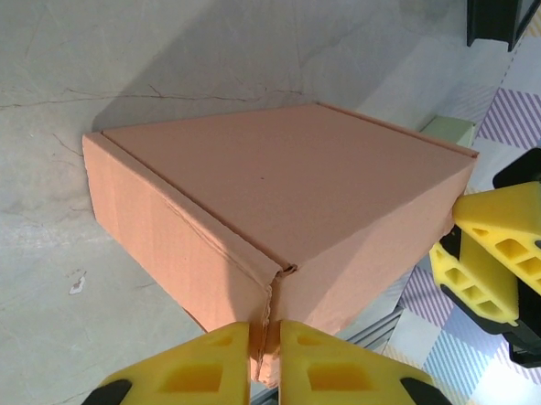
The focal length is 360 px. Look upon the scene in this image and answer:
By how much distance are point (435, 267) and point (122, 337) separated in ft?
0.585

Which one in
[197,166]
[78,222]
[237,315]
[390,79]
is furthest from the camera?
[390,79]

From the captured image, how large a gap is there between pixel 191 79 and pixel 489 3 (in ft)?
1.075

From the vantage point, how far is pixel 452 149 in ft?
0.590

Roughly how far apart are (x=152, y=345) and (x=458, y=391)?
66.1cm

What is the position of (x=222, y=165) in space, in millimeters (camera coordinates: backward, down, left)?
(-127, -13, 17)

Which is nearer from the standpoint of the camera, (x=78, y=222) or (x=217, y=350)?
(x=217, y=350)

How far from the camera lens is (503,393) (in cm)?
61.6

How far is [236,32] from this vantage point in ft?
0.552

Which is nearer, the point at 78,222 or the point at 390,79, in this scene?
the point at 78,222

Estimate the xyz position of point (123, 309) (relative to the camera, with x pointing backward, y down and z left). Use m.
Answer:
(-0.184, 0.056, 0.077)

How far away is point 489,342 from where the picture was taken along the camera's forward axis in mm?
629

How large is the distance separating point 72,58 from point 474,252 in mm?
212

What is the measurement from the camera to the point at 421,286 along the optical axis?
70.0cm

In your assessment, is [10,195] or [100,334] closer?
[10,195]

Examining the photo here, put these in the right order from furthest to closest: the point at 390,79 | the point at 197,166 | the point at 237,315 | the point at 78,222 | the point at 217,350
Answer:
1. the point at 390,79
2. the point at 78,222
3. the point at 197,166
4. the point at 237,315
5. the point at 217,350

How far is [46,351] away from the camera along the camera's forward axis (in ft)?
0.526

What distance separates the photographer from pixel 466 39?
1.265 ft

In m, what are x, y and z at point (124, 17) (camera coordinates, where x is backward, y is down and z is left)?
(-0.130, -0.068, 0.054)

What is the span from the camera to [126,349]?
0.651 feet

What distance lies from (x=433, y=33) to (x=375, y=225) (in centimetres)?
28.6

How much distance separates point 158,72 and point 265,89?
6.6cm

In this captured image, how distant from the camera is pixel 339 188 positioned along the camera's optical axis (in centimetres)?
12.4
